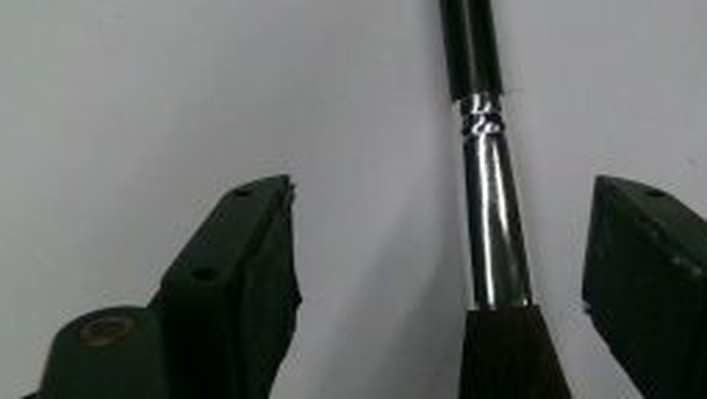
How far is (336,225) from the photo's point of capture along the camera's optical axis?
0.14m

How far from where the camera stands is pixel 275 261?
9.2cm

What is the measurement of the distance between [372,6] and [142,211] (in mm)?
72

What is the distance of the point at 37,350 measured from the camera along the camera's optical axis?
137 mm

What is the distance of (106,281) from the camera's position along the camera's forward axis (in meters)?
0.14

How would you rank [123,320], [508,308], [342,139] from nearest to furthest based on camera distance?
[123,320] < [508,308] < [342,139]

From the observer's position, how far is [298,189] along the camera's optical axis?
139 mm

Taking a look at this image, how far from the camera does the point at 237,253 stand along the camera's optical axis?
79 mm

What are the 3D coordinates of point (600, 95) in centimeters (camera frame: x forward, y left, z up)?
(13.8, -5.8, 2.4)

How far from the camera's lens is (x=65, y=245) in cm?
14.1

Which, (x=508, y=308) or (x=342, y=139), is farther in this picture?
(x=342, y=139)

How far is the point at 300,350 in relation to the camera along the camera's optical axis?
5.21 inches

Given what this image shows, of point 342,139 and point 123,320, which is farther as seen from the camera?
point 342,139

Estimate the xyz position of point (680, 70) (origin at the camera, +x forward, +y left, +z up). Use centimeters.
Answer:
(13.7, -7.7, 3.1)

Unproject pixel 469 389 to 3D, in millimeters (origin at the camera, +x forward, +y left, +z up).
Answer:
(117, -23, -38)

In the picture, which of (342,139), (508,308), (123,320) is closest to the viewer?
(123,320)

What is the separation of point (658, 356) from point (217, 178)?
9.9cm

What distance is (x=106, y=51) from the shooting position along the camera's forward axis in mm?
149

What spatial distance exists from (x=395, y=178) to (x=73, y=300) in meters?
0.08

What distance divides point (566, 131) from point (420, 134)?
34 millimetres

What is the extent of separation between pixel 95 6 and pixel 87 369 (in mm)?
111
